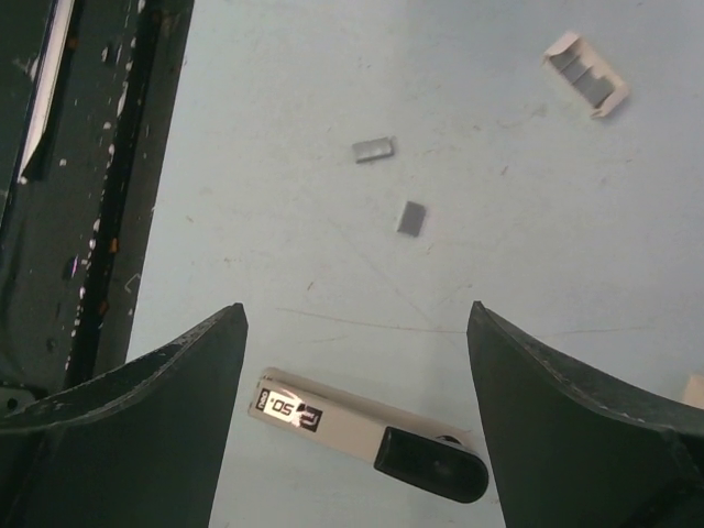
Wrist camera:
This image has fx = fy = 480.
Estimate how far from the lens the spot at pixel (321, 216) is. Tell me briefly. Estimated at 0.334 m.
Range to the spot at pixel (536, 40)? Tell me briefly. I'd say 0.360 m.
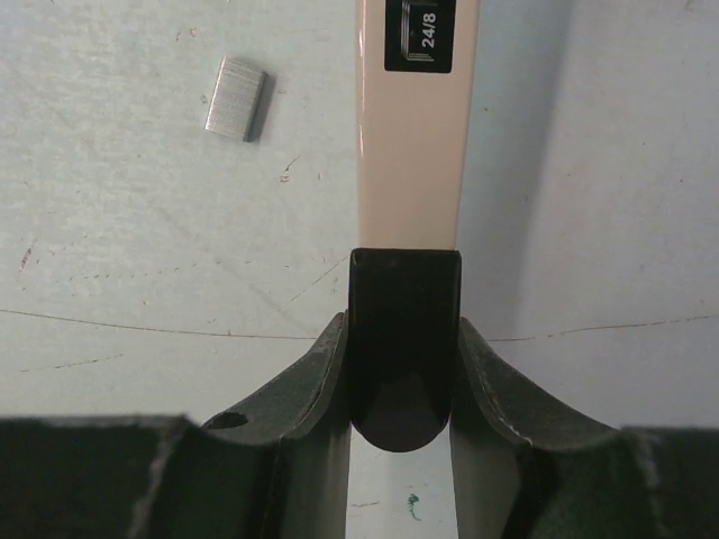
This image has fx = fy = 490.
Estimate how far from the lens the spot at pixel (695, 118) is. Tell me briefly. Estimated at 0.156 m.
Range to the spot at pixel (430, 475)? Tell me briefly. I'd say 0.184 m.
